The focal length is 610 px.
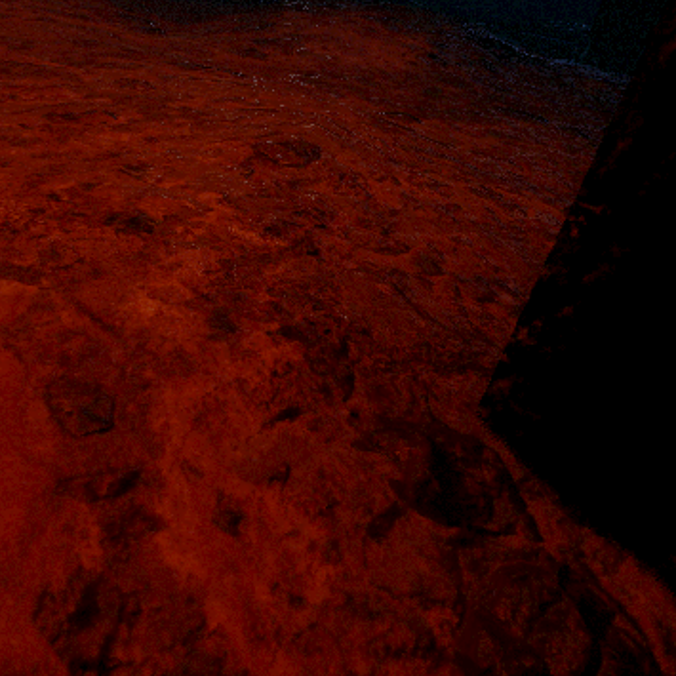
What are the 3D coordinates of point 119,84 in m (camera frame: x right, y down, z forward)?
(-0.62, -0.71, 1.70)

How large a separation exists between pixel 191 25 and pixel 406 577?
3.04 metres

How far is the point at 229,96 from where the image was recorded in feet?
5.79

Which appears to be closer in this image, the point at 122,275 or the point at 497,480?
the point at 497,480

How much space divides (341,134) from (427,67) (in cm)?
146

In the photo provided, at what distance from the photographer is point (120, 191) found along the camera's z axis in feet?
3.50

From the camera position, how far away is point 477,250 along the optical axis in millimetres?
1290

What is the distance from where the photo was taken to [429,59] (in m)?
2.93

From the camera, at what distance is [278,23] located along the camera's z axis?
3049 mm

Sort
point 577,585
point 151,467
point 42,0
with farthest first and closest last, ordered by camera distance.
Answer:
1. point 42,0
2. point 577,585
3. point 151,467

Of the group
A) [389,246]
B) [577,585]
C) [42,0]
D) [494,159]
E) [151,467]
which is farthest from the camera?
[42,0]

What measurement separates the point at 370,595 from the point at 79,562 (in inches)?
10.1

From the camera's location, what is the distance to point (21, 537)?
482 mm

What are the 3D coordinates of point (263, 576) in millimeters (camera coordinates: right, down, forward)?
(-67, 212, 526)

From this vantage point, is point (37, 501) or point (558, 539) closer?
point (37, 501)

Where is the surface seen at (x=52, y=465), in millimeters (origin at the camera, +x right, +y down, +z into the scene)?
(-269, 120, 539)

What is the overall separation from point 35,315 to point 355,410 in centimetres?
40

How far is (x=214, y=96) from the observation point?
69.3 inches

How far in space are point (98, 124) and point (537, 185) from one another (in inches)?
47.5

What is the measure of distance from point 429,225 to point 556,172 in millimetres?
902

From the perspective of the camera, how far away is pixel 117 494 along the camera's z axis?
0.53 m

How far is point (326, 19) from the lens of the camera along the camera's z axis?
10.4 ft

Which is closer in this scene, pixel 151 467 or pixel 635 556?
pixel 151 467
